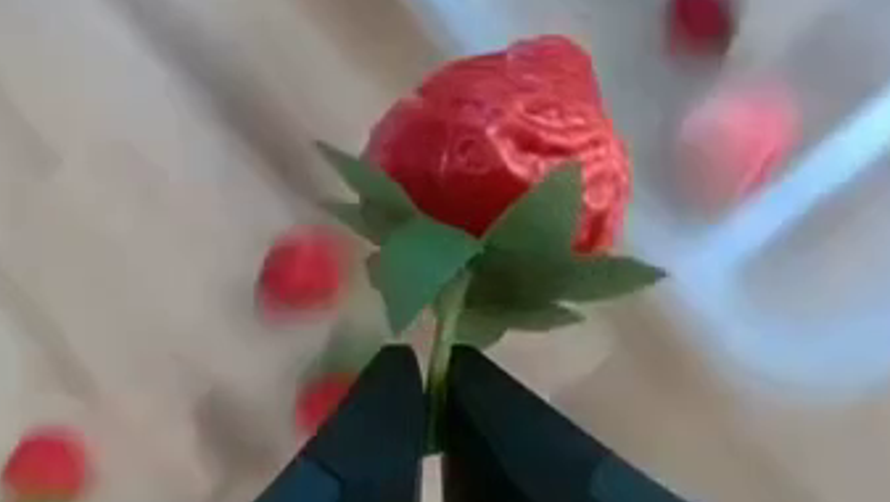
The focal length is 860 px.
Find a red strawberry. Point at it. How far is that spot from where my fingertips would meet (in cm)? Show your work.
Where the fingertips would meet: at (435, 384), depth ~ 10.9 cm
Red strawberry: at (48, 468), depth ~ 27.4 cm
Forward = object depth - fingertip depth = 27.4 - 10.9 = 16.5 cm
Right of the fingertips ~ -10.8 cm
Down from the fingertips ~ 5.5 cm
Straight-line distance = sqrt(forward**2 + right**2 + down**2) = sqrt(16.5**2 + (-10.8)**2 + 5.5**2) = 20.5 cm
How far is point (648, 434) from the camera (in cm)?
24.9
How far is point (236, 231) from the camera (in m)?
0.278
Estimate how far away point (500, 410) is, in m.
0.085
